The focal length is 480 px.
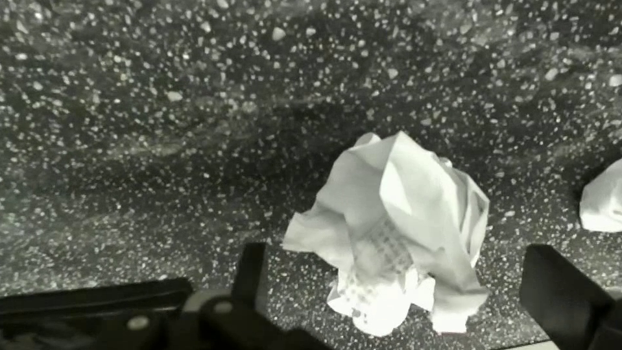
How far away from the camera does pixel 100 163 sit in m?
0.202

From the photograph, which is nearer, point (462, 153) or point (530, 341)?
point (462, 153)

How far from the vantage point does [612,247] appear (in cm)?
23.8

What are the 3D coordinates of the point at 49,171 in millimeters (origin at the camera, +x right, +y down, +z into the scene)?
(-113, -2, 205)

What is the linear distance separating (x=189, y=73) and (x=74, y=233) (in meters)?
0.114

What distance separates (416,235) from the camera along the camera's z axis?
0.151m

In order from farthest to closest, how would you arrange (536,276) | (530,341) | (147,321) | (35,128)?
1. (530,341)
2. (35,128)
3. (536,276)
4. (147,321)

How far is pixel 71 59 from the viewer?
0.558ft

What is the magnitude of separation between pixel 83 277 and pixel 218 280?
2.87 inches

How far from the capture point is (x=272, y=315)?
28.1cm

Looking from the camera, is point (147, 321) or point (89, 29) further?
point (89, 29)

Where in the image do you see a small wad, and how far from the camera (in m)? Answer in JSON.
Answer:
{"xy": [408, 202], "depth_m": 0.153}

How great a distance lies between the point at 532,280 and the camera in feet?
0.498

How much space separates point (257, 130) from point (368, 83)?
0.047 meters

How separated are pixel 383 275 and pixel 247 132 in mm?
77

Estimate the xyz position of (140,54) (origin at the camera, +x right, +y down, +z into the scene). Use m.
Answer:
(-0.060, -0.042, 0.169)

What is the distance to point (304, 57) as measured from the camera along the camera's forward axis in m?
0.169

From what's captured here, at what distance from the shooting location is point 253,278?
0.129m
